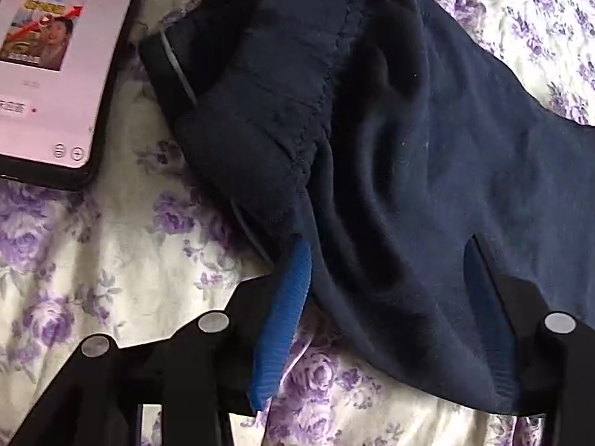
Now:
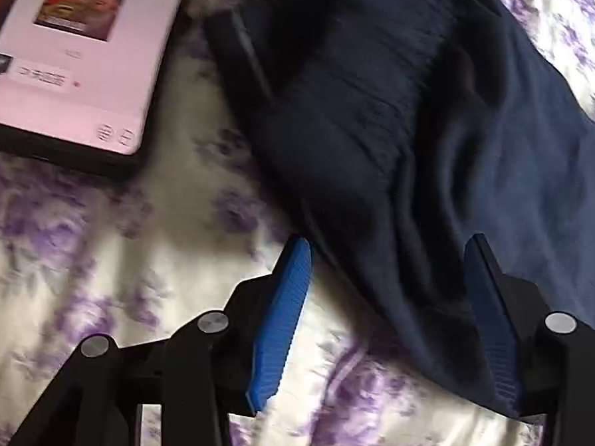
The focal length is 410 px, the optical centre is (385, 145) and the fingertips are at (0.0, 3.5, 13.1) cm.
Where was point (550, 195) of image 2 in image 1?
[498, 183]
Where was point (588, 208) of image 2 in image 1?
[543, 193]
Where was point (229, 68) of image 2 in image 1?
[160, 86]
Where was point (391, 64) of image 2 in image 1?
[307, 67]
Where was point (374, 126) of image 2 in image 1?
[292, 126]
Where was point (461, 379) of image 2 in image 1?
[409, 369]
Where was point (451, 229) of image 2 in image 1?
[376, 219]
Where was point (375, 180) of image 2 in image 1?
[294, 176]
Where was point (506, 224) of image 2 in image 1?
[447, 213]
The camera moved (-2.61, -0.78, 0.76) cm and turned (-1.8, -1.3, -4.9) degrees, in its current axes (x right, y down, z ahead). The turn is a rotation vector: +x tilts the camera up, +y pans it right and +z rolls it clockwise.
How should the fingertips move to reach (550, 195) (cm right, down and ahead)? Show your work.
Match in image 1: (498, 183)
Lens distortion: too large to triangulate
Estimated depth ≈ 21.8 cm
Right of the camera ≈ 9.4 cm
Down from the camera ≈ 2.8 cm
From the fingertips = (right, down, depth) - fingertips = (9.4, 2.8, 21.8) - (0.0, 3.5, 13.1) = (9.4, -0.7, 8.7) cm
Between the fingers? no
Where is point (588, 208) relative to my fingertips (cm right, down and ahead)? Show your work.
Match in image 1: (543, 193)
Lens distortion: too large to triangulate
Estimated depth ≈ 23.9 cm
Right of the camera ≈ 13.0 cm
Down from the camera ≈ 4.1 cm
From the fingertips = (right, down, depth) - fingertips = (13.0, 4.1, 23.9) - (0.0, 3.5, 13.1) = (13.0, 0.6, 10.8) cm
Between the fingers? no
